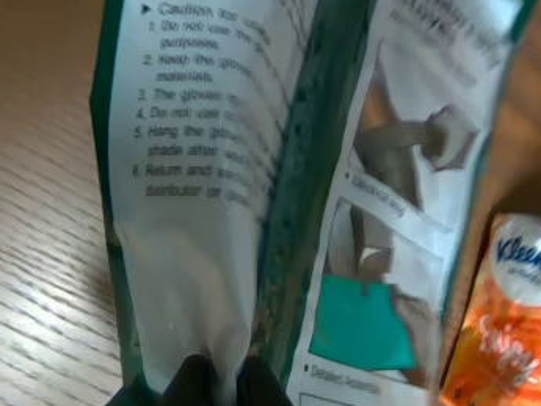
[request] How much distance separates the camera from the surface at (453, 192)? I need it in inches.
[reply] 7.1 in
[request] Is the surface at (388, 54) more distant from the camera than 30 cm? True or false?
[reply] false
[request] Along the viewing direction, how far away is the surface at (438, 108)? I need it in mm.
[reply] 176 mm
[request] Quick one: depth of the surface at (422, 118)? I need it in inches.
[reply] 6.8 in
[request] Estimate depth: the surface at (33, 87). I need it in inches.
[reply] 6.2 in
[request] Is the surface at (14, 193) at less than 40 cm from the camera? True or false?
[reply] true
